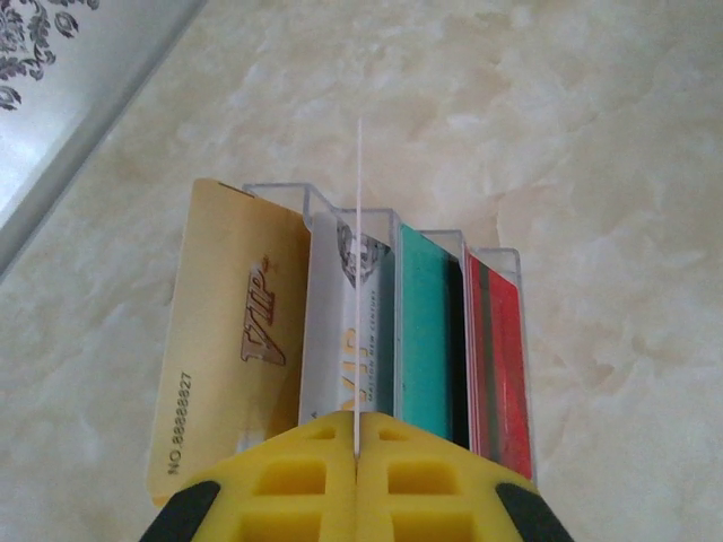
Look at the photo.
> Which sits in front relative to the camera, point <250, 482> or point <49, 379>?
point <250, 482>
> what is distance between point <250, 482> and point <699, 221>
23.7 cm
> How far into the scene is point <351, 347>, counting from the camera?
14.4 cm
> From the camera's point of view, is point <437, 107> more than 16 cm away? Yes or no?
yes
> How far is point <538, 269> from me, looking through this camera?
21.7 cm
